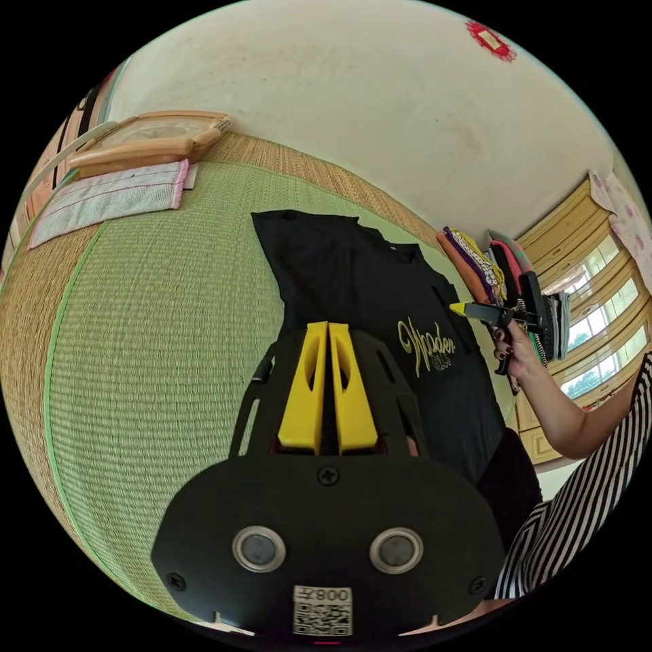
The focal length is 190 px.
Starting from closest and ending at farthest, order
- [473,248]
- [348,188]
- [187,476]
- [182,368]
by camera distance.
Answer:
[187,476], [182,368], [348,188], [473,248]

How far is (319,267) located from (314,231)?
0.089 meters

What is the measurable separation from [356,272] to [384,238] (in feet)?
0.816

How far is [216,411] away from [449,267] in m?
1.046

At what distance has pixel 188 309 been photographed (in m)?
0.179

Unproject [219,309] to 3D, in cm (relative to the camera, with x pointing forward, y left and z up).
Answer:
(19.9, 12.5, 2.5)

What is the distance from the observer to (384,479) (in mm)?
45

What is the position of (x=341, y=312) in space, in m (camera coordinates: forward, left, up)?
(0.287, -0.022, 0.027)

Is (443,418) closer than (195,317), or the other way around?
(195,317)

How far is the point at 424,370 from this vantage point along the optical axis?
0.340 meters

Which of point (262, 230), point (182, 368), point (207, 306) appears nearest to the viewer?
point (182, 368)

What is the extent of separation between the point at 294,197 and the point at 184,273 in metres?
0.317

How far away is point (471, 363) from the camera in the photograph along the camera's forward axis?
46.5 cm

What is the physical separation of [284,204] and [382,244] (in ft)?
0.895

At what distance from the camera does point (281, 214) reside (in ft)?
1.007

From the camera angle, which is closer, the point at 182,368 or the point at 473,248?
the point at 182,368

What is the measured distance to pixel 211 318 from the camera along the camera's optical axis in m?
0.190

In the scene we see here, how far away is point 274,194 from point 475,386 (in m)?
0.704

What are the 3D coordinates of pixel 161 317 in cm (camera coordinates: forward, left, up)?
(15.9, 17.8, 1.4)

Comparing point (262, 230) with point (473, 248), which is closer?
point (262, 230)

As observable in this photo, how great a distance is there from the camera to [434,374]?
0.350 metres

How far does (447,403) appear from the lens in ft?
1.095

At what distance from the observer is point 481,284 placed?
77.0 cm
